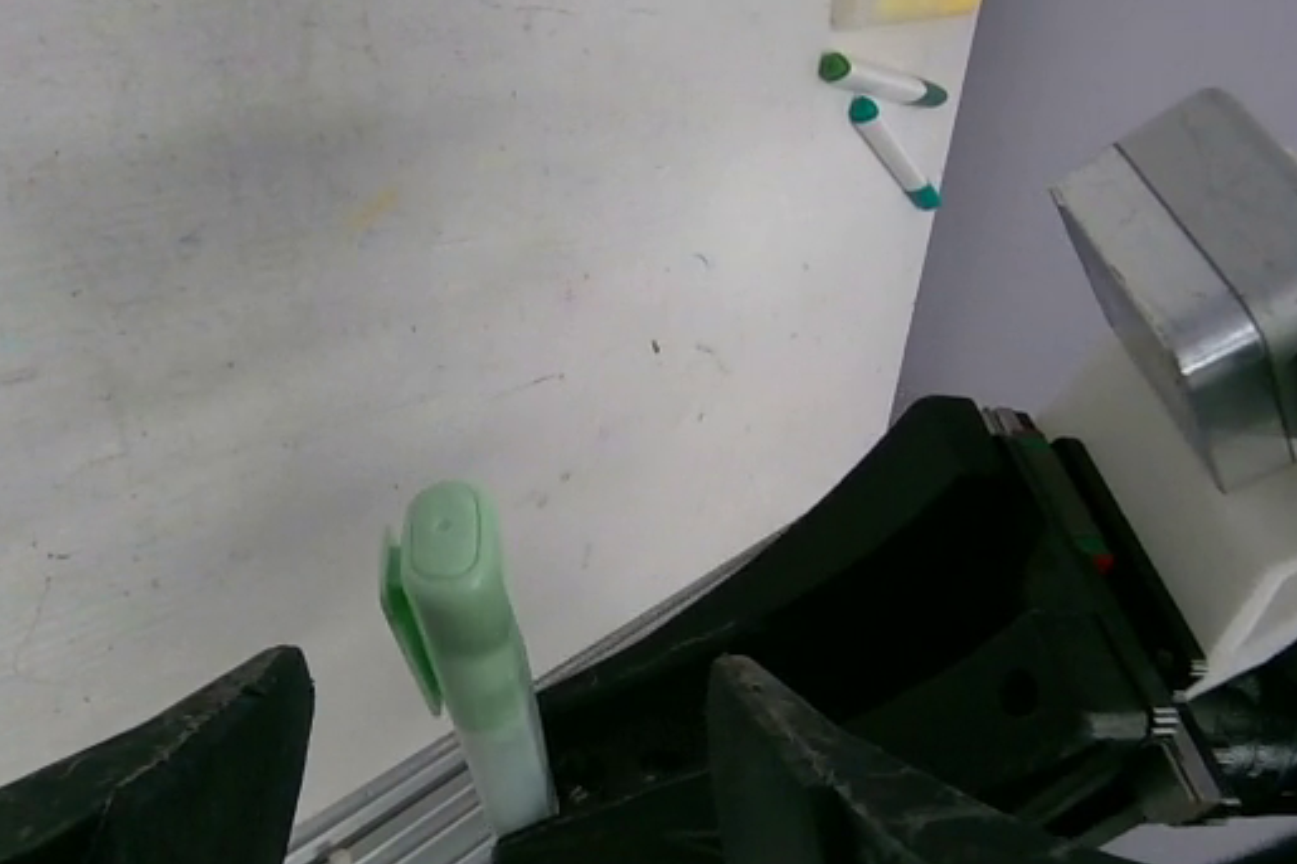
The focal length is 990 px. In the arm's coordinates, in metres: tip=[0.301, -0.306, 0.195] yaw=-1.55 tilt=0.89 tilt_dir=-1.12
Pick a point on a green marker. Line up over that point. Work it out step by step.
Green marker: at (444, 598)
Going straight down, the gripper lands at: (480, 661)
Offset right in the image ≈ -0.006 m
Offset up in the image ≈ 0.015 m
Image right, in the arm's axes = (cos(yaw), sin(yaw)) = (cos(-1.55), sin(-1.55)) = (0.021, -1.000)
Image up, in the arm's axes = (-sin(yaw), cos(yaw)) = (1.000, 0.021)
Move = offset right · image right + offset up · image up = -0.006 · (0.021, -1.000) + 0.015 · (1.000, 0.021) = (0.015, 0.006) m
New position = tip + move = (0.301, -0.306) + (0.015, 0.006) = (0.316, -0.300) m
Length of the move = √(0.015² + 0.006²) = 0.016 m
Lined up before the move (within 0.02 m)? 0.016 < 0.02, so yes
